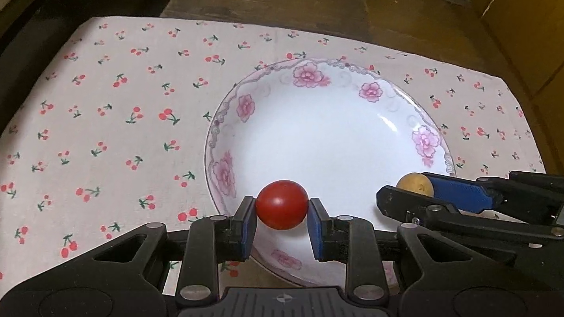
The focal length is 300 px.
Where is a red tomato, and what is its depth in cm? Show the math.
Pixel: (281, 204)
Opposite edges: (277, 229), (286, 179)
Size in the image = sqrt((286 - 277)^2 + (229 - 179)^2) = 51 px
True size ≈ 2.7 cm
Distance = focal length * true size / size in the image = 300 * 2.7 / 51 = 15.9 cm
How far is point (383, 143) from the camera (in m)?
0.24
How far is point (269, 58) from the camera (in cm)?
28.4
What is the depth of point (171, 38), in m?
0.28
